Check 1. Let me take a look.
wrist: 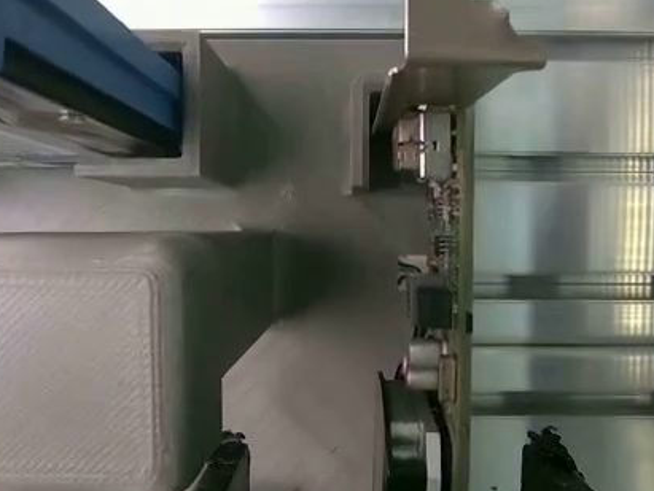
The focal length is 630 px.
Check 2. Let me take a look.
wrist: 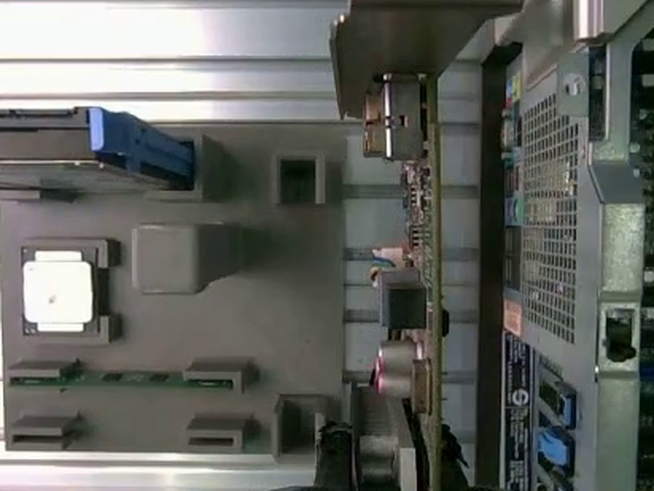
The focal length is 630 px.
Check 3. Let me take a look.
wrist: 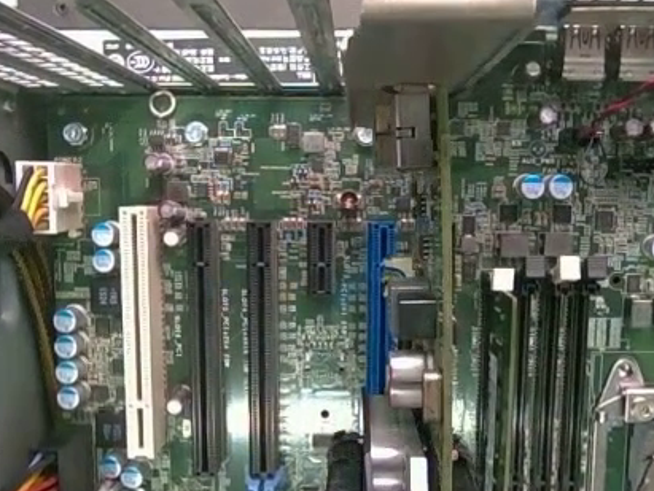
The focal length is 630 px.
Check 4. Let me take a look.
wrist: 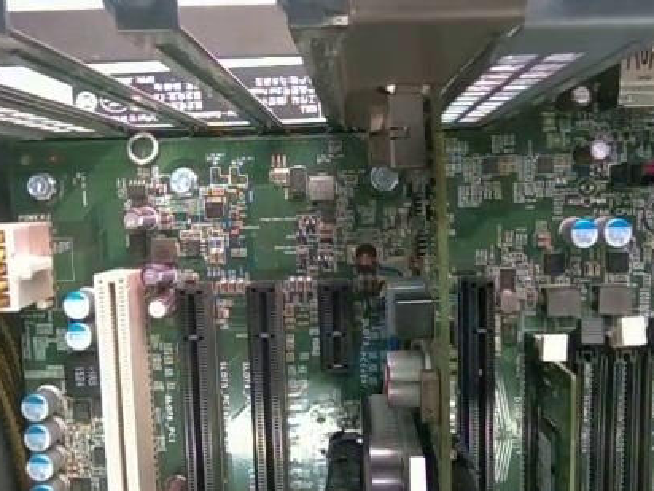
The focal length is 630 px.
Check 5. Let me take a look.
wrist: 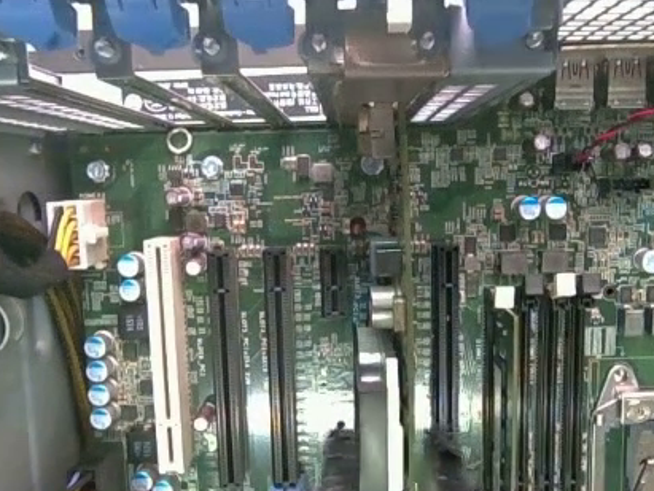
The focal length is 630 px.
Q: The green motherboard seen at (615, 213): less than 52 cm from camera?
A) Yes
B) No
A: A
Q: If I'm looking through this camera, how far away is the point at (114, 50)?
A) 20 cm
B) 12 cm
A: B
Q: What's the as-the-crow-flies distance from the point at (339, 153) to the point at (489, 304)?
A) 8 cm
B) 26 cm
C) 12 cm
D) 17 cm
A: A
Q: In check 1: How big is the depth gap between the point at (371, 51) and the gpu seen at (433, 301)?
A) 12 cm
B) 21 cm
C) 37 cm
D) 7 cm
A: D
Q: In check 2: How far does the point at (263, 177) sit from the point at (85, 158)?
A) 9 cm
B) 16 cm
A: B
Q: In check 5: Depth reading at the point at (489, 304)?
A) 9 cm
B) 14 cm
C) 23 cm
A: C
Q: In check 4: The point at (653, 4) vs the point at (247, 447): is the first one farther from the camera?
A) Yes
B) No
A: B
